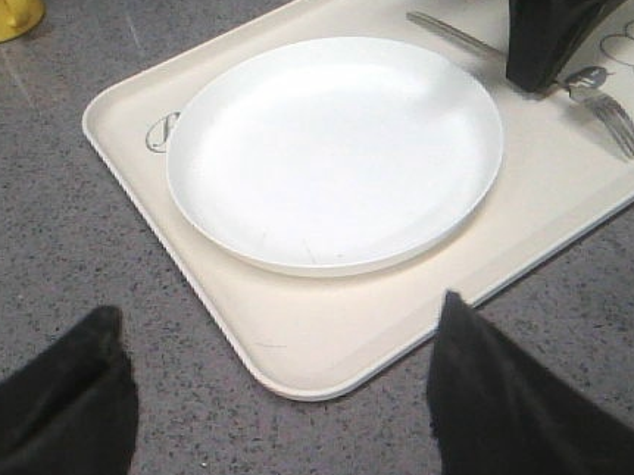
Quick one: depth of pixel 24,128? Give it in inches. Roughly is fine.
18 inches
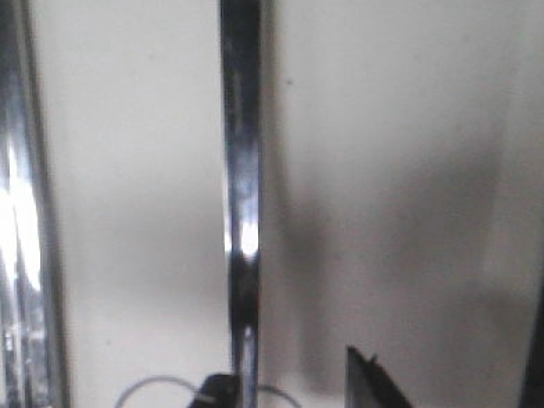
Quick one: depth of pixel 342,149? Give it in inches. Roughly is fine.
5 inches
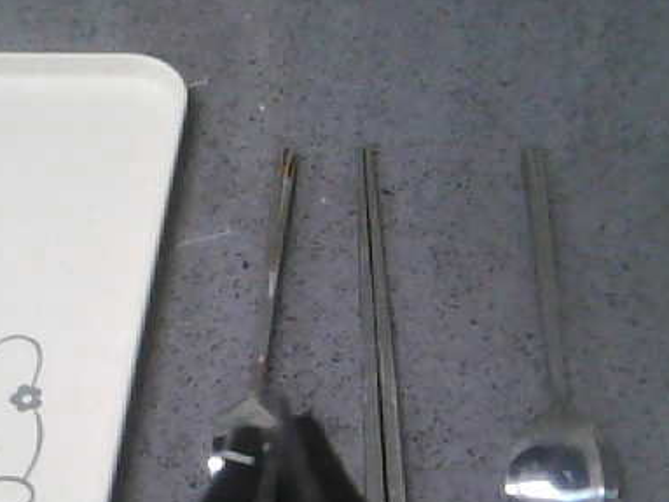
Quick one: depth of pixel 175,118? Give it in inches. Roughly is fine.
16 inches
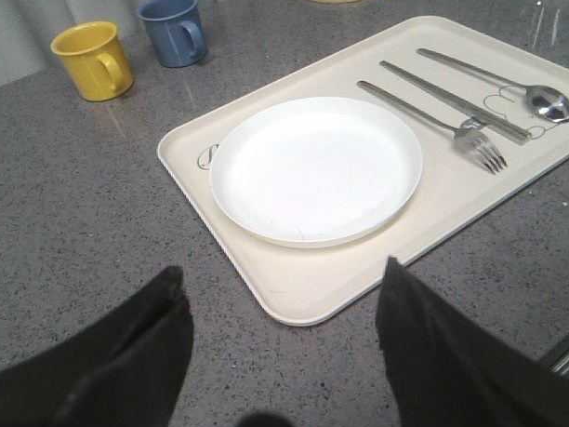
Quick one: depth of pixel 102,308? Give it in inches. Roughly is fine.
14 inches
